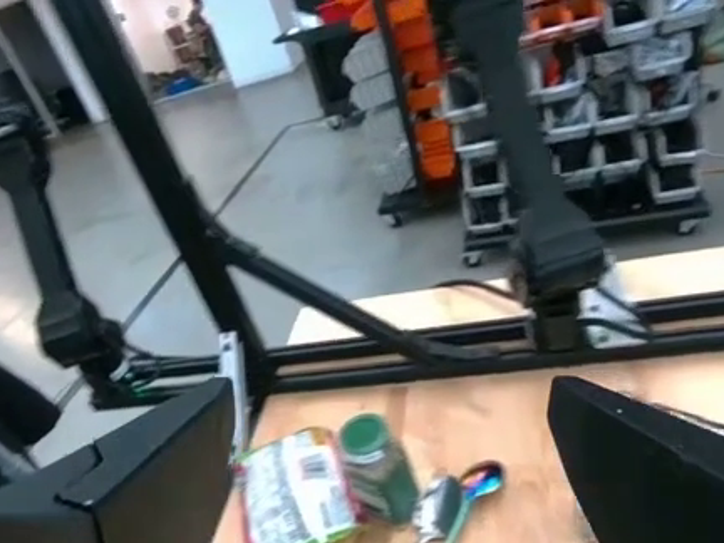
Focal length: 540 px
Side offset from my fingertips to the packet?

Something like 4.1 centimetres to the left.

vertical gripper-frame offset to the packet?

You need 29.4 centimetres down.

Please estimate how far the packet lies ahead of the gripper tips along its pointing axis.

Still 29.8 centimetres.

